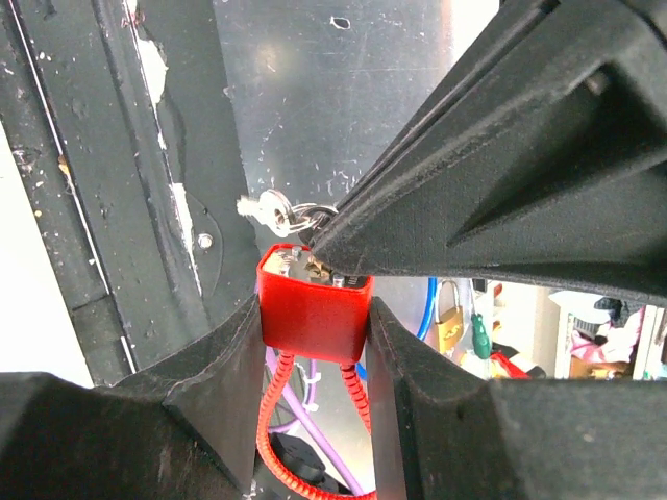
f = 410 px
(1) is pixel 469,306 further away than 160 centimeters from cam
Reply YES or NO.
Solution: NO
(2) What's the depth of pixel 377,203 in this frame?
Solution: 9.5 centimeters
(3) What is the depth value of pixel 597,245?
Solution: 9.2 centimeters
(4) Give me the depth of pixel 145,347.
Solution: 31.3 centimeters
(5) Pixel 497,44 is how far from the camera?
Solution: 8.1 centimeters
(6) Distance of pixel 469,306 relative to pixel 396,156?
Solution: 61.6 centimeters
